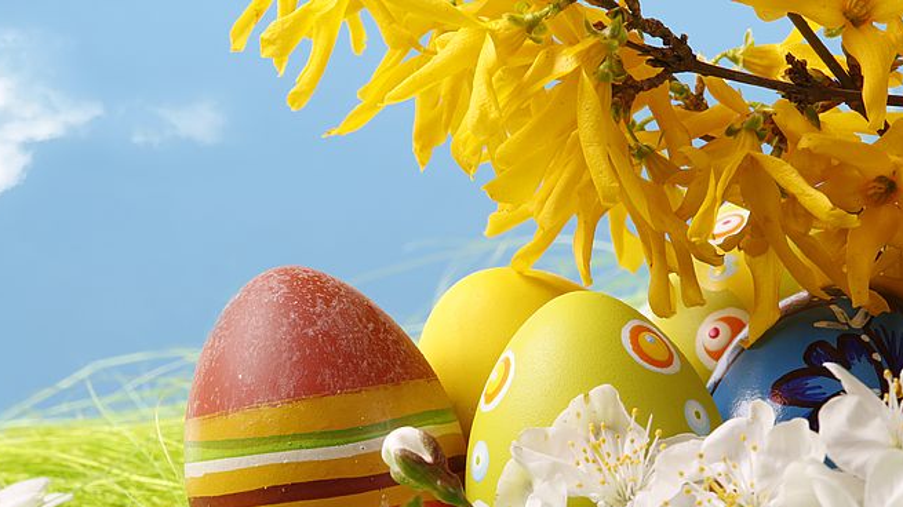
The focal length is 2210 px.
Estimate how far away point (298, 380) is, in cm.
38.2
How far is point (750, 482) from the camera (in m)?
0.323
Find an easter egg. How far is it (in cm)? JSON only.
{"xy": [303, 436], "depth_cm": 38.1}
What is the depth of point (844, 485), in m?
0.315
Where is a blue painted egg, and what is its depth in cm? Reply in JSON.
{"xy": [809, 353], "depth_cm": 38.2}
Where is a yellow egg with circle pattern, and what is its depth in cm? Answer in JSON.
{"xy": [575, 369], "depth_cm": 36.3}
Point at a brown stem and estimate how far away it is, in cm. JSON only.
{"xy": [760, 80], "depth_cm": 35.5}
